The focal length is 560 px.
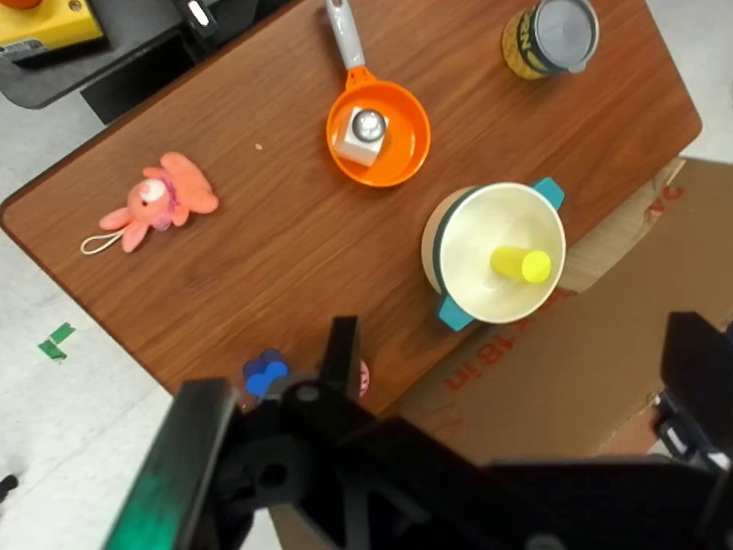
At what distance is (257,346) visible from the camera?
1.648 feet

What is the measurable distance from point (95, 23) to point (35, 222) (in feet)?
0.507

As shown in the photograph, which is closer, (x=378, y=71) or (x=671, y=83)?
(x=378, y=71)

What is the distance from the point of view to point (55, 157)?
1.086 metres

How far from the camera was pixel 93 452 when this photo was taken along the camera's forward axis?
1.188 metres

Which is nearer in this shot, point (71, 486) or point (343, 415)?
point (343, 415)

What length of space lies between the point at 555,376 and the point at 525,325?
8.0cm

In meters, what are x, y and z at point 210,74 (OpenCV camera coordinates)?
(-0.121, -0.157, 0.451)

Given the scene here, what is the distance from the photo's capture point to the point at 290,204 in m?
0.487

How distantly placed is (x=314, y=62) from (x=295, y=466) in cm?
41.3

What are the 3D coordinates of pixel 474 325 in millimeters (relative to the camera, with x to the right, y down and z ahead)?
(108, 50, 550)

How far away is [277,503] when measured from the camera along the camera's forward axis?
11.8 cm

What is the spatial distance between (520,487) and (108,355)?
1.218 meters

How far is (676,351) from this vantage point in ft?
0.484

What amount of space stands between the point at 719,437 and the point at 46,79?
0.518 metres

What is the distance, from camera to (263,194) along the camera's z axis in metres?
0.480

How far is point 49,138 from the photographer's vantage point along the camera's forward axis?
1082mm

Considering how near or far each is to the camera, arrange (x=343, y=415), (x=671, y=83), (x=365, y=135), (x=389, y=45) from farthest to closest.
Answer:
(x=671, y=83)
(x=389, y=45)
(x=365, y=135)
(x=343, y=415)

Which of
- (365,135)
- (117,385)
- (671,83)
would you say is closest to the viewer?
(365,135)

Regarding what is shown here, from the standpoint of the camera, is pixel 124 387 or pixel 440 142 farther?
pixel 124 387

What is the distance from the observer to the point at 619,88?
1.793ft

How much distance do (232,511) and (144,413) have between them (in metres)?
1.199

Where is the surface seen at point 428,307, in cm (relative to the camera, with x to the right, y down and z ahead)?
(6.0, 3.1, 53.6)
